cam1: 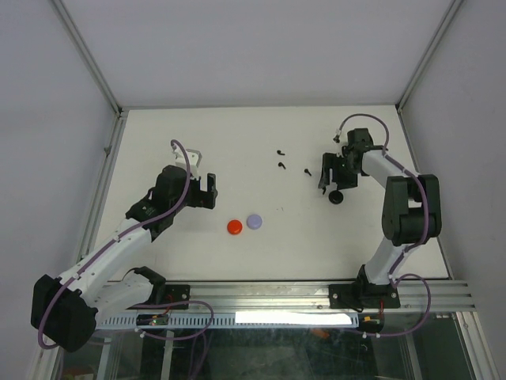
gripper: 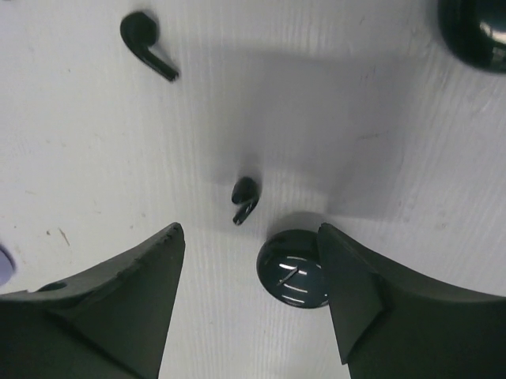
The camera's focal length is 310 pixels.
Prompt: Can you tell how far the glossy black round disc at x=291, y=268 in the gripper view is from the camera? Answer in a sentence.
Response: Seen from the camera, the glossy black round disc at x=291, y=268 in the gripper view lies at a depth of 6.2 in.

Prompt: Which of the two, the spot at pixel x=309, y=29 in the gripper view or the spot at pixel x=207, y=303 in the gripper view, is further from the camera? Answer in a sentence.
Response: Of the spot at pixel x=309, y=29 in the gripper view and the spot at pixel x=207, y=303 in the gripper view, the one with the larger depth is the spot at pixel x=207, y=303 in the gripper view.

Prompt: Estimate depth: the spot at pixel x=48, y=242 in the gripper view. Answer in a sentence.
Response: Looking through the camera, the spot at pixel x=48, y=242 in the gripper view is about 9.8 in away.

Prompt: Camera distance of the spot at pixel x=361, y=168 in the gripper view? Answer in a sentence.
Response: The spot at pixel x=361, y=168 in the gripper view appears at a camera distance of 5.6 in.

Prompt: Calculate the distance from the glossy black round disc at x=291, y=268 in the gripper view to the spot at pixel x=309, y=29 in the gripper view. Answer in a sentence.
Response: A string stretched from the glossy black round disc at x=291, y=268 in the gripper view to the spot at pixel x=309, y=29 in the gripper view would measure 4.3 in.

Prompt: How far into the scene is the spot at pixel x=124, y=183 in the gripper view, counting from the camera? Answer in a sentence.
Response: The estimated depth of the spot at pixel x=124, y=183 in the gripper view from the camera is 7.6 in.

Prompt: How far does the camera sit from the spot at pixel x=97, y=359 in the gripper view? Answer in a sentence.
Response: From the lens, the spot at pixel x=97, y=359 in the gripper view is about 2.8 in away.

